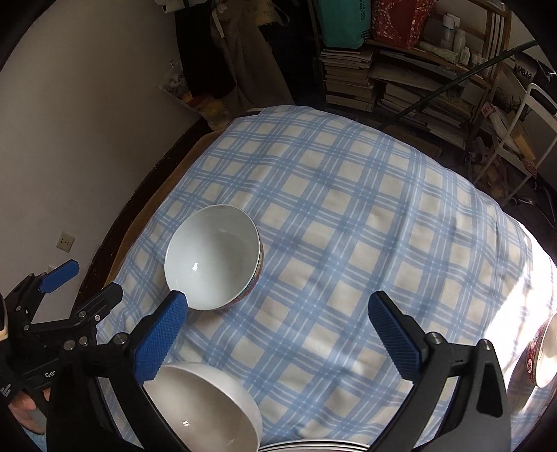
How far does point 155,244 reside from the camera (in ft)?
0.961

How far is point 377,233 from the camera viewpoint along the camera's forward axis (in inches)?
8.78

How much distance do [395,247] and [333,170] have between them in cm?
12.6

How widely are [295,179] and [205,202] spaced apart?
135mm

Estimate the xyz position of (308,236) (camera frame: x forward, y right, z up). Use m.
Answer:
(0.237, 0.034, -0.007)

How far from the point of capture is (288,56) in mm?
657

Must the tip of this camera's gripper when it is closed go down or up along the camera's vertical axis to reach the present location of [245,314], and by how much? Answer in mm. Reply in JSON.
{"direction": "down", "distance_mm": 52}

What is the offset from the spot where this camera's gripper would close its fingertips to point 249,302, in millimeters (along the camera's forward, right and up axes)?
(89, -31, -39)

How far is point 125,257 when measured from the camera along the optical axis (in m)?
0.314

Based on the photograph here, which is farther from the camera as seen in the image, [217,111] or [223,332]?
[217,111]

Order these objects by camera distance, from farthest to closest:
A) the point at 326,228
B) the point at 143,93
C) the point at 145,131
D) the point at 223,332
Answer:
the point at 145,131 > the point at 143,93 > the point at 326,228 > the point at 223,332

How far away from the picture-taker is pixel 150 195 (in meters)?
0.948

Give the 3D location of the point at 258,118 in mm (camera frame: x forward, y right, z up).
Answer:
(371, -36, 217)

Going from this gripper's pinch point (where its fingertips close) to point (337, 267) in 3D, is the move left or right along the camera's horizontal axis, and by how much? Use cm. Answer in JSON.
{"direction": "right", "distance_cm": 6.1}

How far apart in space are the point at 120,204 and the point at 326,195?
1025mm

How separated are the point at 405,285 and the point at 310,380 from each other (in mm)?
139

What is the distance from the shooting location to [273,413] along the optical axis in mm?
168

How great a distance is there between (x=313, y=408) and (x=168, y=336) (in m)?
0.180

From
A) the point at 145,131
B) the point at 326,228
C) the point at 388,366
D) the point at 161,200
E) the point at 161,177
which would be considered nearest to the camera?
the point at 388,366

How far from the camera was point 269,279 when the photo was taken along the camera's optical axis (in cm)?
22.5

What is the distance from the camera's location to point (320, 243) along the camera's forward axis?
23.0 centimetres

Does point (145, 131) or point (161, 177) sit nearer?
point (145, 131)

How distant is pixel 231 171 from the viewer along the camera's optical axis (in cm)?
31.8

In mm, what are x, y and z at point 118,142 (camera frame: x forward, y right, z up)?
(691, -701, 388)

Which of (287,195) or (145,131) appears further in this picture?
(145,131)

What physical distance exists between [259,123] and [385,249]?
303 mm

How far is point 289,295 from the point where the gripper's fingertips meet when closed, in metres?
0.089
